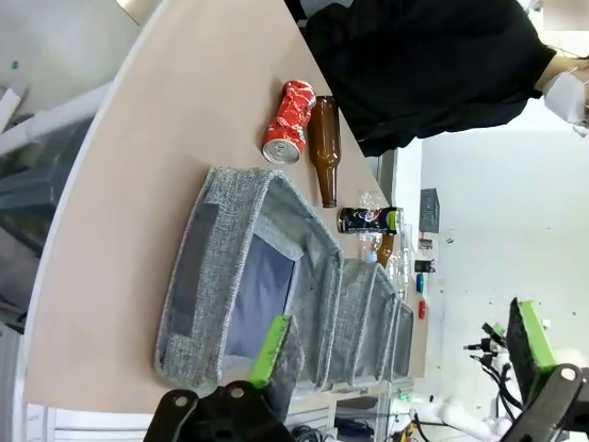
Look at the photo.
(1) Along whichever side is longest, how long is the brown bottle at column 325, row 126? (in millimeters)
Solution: About 193 millimeters
